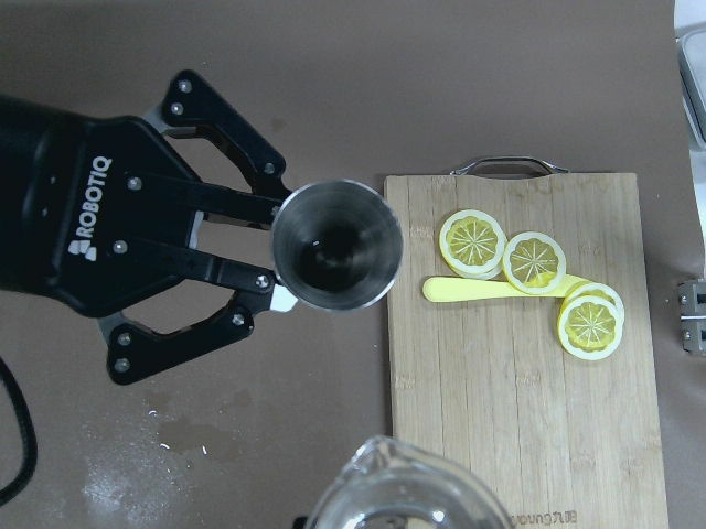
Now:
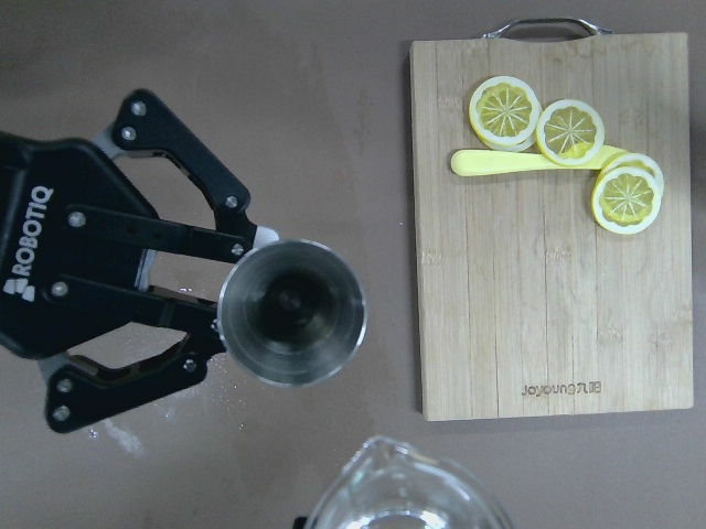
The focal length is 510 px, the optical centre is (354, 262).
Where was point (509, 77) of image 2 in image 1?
[475, 211]
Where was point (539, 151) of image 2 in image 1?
[506, 279]
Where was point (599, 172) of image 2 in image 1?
[563, 300]
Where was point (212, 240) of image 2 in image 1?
moved
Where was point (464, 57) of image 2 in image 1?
[434, 192]
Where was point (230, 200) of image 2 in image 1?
moved
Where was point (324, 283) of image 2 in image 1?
moved
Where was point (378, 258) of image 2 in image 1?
[353, 380]
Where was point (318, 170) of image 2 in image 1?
hidden
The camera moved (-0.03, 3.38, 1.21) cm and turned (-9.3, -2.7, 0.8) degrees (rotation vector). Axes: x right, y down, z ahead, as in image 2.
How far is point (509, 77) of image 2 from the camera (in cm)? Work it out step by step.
Match in image 1: (475, 211)
Lens distortion: small
Corrected for the turn = (475, 211) rotated by (9.3, 2.7, -0.8) degrees = (504, 122)
Parallax in y = 122 − 77 = 45 px
Pixels from centre = 122 − 262 = -140 px
Depth = (focal length × move down − pixels from centre × move ahead) ÷ parallax = (510 × 3.38 − (-140) × 1.21) ÷ 45 = (1723.8 − (-169.4)) ÷ 45 = 1893.2 ÷ 45 = 42.1 cm
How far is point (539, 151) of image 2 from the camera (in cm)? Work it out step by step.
Match in image 1: (506, 279)
Lens distortion: small
Corrected for the turn = (506, 279) rotated by (9.3, 2.7, -0.8) degrees = (534, 193)
Parallax in y = 193 − 151 = 42 px
Pixels from centre = 193 − 262 = -69 px
Depth = (focal length × move down − pixels from centre × move ahead) ÷ parallax = (510 × 3.38 − (-69) × 1.21) ÷ 42 = (1723.8 − (-83.49)) ÷ 42 = 1807.29 ÷ 42 = 43.0 cm
